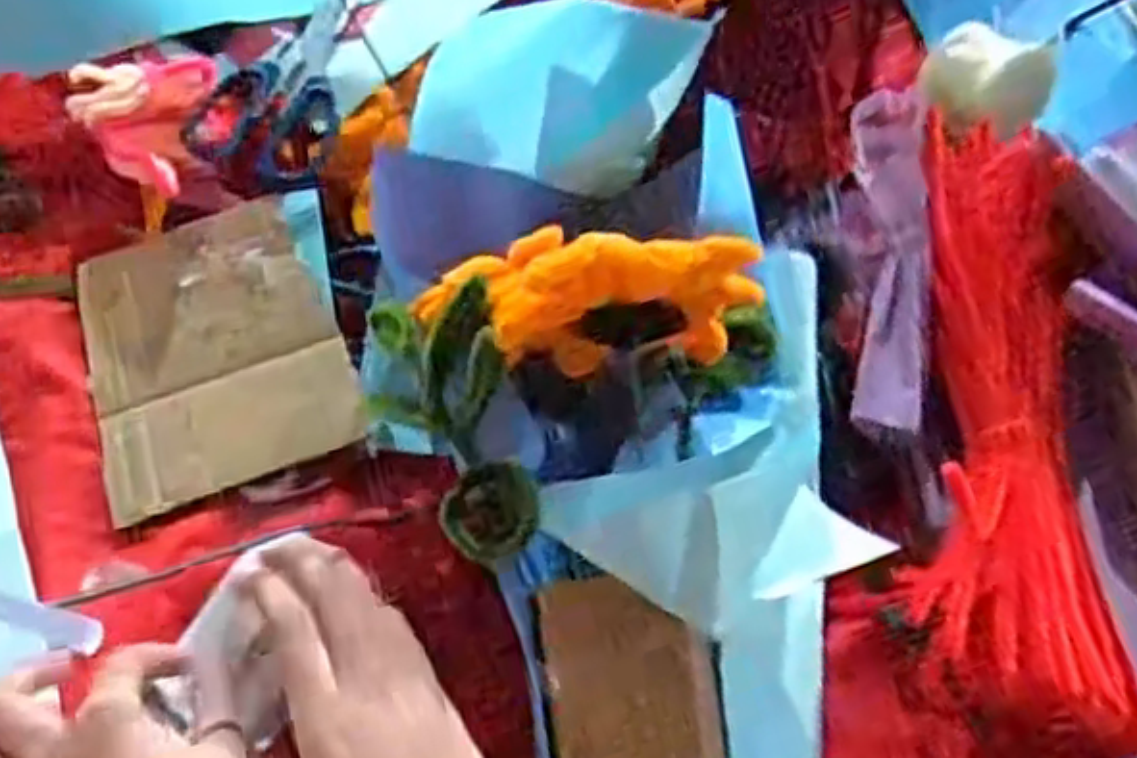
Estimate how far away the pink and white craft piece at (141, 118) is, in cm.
63.9
